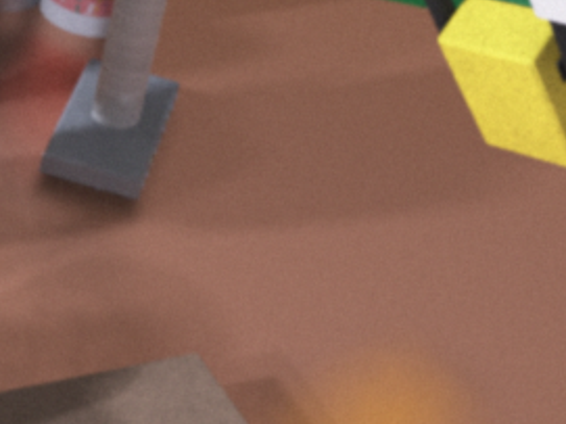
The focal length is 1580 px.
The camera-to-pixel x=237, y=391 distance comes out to 31.1 inches.
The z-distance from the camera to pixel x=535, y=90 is 31.8 inches.
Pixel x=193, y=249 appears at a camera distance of 34.5 inches.
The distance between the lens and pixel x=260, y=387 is 31.4 inches.
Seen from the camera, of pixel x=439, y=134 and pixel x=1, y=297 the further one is pixel x=439, y=134.
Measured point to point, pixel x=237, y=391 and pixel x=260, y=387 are 0.5 inches apart.
